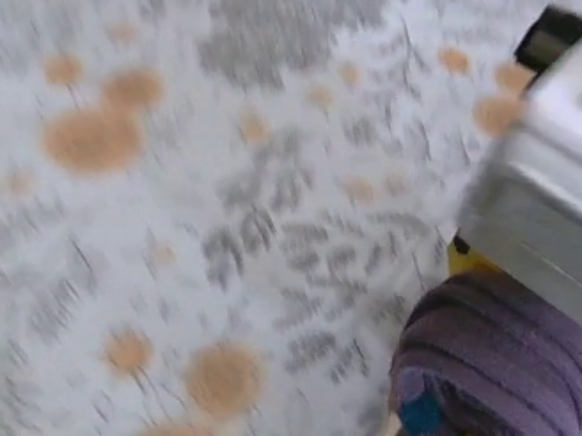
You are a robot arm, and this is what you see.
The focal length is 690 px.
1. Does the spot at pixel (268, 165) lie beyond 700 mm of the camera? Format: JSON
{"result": false}
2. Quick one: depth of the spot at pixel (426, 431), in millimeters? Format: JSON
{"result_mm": 177}
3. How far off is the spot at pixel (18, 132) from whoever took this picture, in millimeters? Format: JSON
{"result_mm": 334}
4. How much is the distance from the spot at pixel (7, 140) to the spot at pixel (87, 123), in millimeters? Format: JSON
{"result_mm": 38}
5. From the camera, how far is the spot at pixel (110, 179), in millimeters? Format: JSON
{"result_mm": 321}
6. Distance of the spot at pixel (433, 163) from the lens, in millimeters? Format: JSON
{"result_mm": 351}
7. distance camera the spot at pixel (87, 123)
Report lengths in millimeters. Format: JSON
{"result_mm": 343}
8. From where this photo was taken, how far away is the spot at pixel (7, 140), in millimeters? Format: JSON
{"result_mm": 330}
